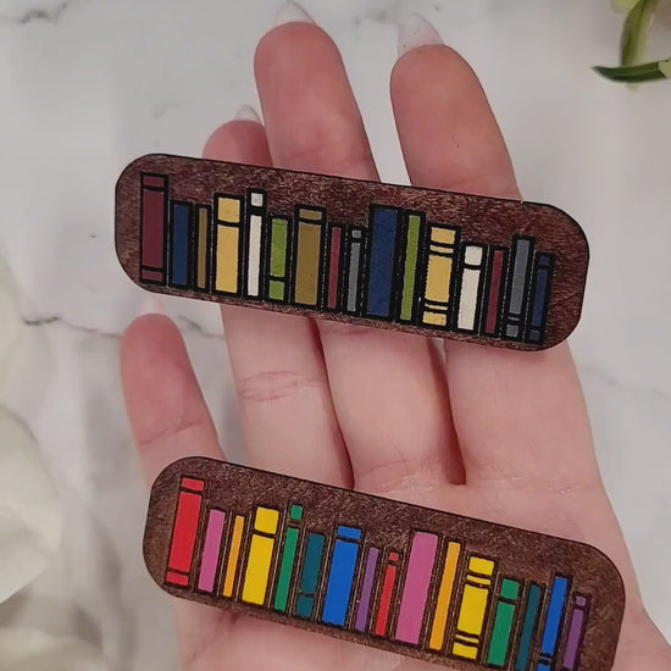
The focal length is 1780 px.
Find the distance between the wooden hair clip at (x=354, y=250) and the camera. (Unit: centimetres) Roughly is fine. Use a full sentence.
The estimated depth of the wooden hair clip at (x=354, y=250) from the camera is 28 cm.
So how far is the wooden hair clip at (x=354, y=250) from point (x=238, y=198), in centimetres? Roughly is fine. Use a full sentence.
The actual distance between the wooden hair clip at (x=354, y=250) and point (x=238, y=198) is close to 2 cm.
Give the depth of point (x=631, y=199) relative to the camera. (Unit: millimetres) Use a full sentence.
The camera sees point (x=631, y=199) at a depth of 314 mm.
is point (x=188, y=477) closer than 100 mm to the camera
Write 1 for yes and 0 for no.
0
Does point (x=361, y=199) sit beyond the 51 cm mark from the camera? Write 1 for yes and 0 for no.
0
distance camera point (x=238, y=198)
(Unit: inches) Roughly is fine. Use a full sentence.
In camera coordinates, point (x=238, y=198) has a depth of 11 in.
